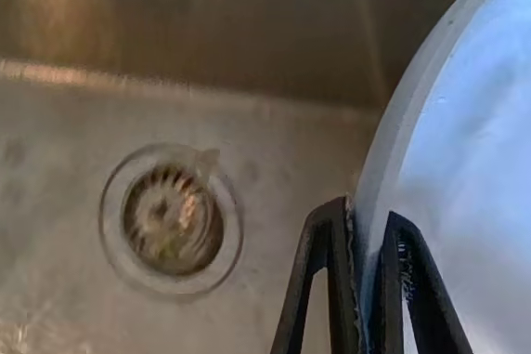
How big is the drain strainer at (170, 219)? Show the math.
Real size ≈ 11.5 cm
Opposite edges: (170, 145), (170, 295)
Apparent size = 295 − 145 = 150 px
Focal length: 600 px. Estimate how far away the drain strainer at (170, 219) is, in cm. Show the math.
Distance = focal length × real size / apparent size = 600 × 11.5 / 150 = 46.0 cm
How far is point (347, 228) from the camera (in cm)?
12.9
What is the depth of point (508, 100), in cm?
16.5
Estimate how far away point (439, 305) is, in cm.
11.0
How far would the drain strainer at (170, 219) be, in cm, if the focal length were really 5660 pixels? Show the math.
Distance = focal length × real size / apparent size = 5660 × 11.5 / 150 = 433.9 cm
